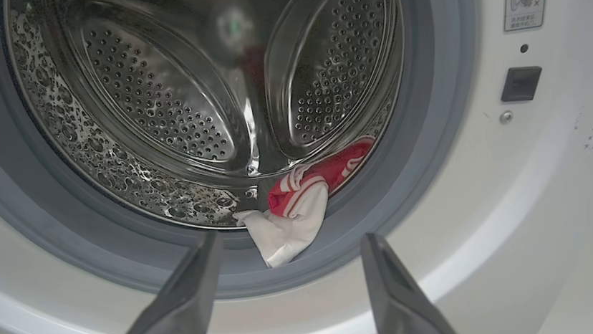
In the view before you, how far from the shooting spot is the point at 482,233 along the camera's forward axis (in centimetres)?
26.4

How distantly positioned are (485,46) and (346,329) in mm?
248

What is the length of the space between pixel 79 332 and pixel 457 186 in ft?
1.094

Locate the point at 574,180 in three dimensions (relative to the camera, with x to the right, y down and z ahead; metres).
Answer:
(0.199, 0.009, 0.245)

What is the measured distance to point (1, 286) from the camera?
26.2 centimetres

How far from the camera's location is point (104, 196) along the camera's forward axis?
0.295 meters

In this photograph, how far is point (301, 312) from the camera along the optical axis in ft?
1.019

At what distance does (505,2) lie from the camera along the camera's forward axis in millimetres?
200

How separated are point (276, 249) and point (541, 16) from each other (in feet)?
0.746

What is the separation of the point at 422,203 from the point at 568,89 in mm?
116

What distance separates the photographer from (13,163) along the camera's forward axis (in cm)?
23.8

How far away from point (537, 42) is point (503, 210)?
0.376ft

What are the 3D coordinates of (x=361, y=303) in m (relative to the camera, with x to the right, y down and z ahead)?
(0.059, 0.124, 0.304)

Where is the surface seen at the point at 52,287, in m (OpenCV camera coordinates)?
(-0.198, 0.097, 0.271)

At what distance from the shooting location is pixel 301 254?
0.285 meters

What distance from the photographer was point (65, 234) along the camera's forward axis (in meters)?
0.253

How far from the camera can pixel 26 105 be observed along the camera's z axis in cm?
27.0

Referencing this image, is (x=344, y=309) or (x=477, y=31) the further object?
(x=344, y=309)

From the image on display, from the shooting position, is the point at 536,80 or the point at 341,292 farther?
the point at 341,292

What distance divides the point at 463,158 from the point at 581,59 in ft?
0.284
